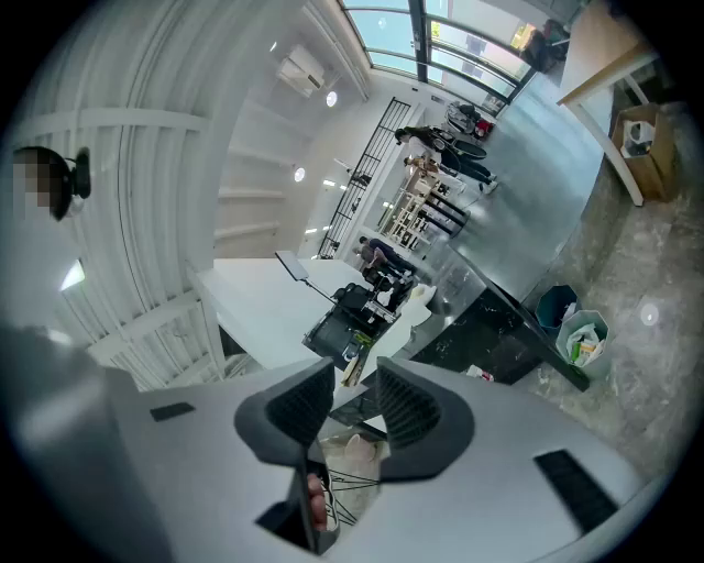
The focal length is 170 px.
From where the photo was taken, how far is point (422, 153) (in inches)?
73.88

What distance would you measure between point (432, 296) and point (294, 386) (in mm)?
608

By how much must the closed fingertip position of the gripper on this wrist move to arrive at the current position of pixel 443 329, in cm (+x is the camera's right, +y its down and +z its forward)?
(23.5, 7.8, 27.3)

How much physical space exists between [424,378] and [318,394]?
0.062 metres

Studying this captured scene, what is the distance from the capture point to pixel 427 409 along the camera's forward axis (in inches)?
2.37

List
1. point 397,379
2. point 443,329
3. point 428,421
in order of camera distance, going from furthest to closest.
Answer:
1. point 443,329
2. point 397,379
3. point 428,421

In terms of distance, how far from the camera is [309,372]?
8.3 cm

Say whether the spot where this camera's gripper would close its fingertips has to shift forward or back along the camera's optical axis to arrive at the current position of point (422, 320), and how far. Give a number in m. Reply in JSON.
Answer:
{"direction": "forward", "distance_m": 0.425}

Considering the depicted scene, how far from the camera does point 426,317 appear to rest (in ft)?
1.707

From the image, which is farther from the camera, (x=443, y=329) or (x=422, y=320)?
(x=422, y=320)

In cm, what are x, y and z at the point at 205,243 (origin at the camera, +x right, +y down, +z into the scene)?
(-162.6, -37.1, 145.4)

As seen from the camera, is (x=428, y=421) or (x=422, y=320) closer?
(x=428, y=421)

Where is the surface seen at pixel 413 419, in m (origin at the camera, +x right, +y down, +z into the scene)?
(0.031, 0.075, 0.069)

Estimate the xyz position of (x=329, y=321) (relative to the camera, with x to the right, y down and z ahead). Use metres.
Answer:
(-0.311, 0.578, 2.116)

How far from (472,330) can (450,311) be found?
0.076 metres

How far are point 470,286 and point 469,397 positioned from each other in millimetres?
409

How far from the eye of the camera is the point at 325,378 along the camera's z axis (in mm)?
94

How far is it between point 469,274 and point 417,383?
45.6 centimetres

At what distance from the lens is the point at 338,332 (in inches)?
80.70

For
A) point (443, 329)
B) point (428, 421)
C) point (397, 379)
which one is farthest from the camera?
point (443, 329)

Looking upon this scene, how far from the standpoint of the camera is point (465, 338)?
14.14 inches

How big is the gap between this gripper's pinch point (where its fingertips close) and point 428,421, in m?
0.065

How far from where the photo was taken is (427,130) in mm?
1708

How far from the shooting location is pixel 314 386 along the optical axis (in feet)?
0.273

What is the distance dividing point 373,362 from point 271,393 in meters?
0.821
